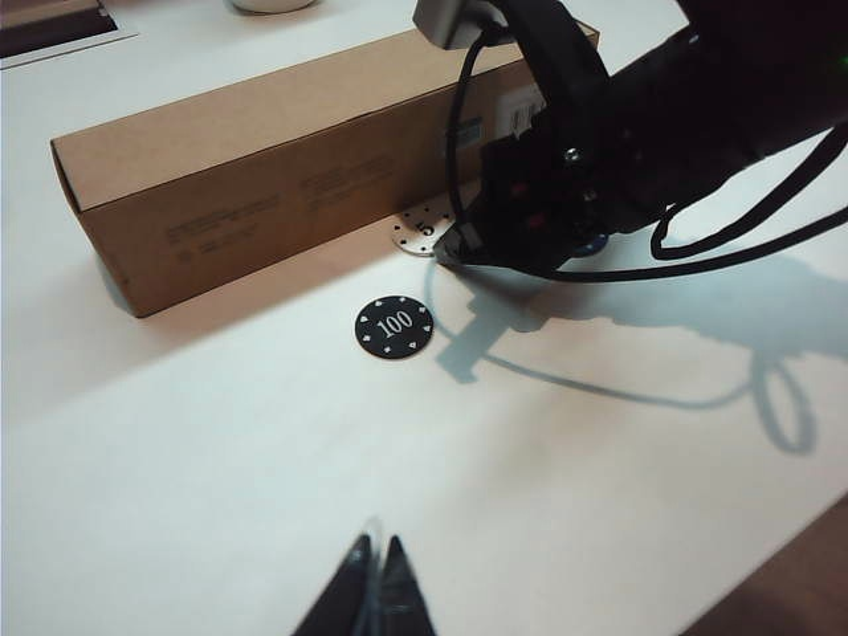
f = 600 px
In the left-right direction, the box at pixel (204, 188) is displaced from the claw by 97 mm to the left.
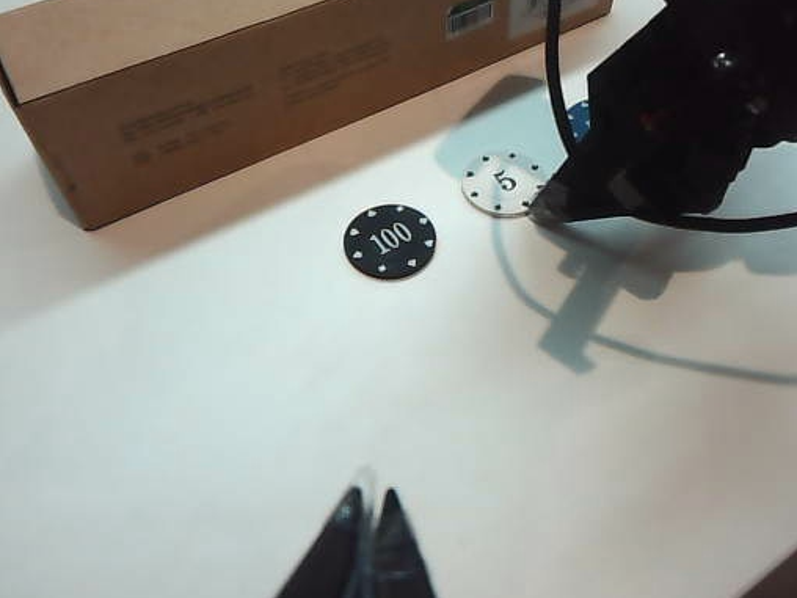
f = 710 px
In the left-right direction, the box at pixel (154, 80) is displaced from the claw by 100 mm to the left.
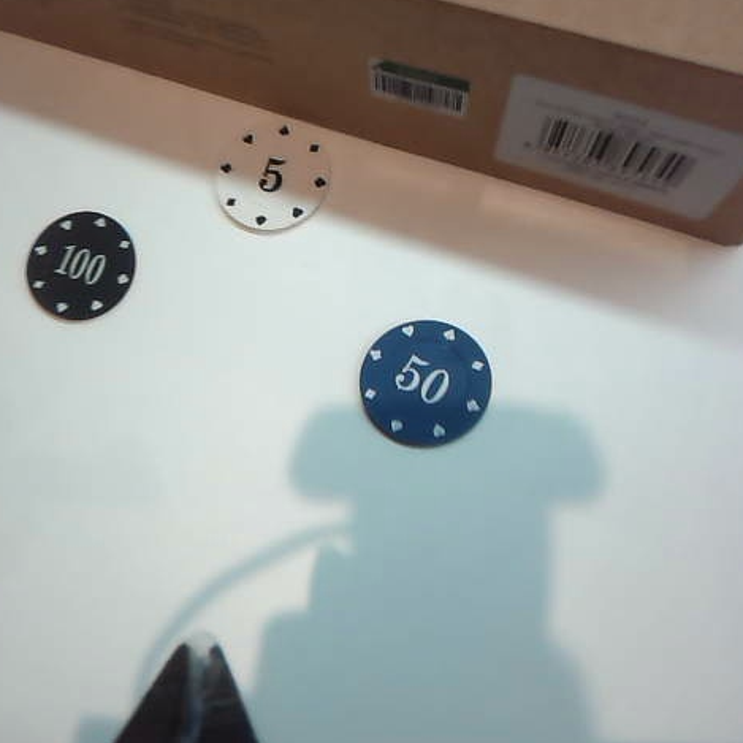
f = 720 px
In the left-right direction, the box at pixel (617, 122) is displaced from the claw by 93 mm to the right.
